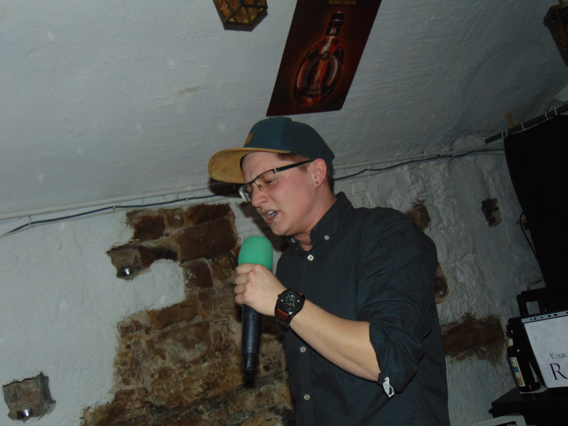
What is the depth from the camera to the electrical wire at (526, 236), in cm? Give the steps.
Opposite edges: (521, 213), (535, 258)
True size parallel to the image plane: about 19.8 cm
Size in pixels = sqrt((535 - 521)^2 + (258 - 213)^2) = 47 px
Focal length: about 640 px
Depth = focal length * true size / size in pixels = 640 * 19.8 / 47 = 269.6 cm
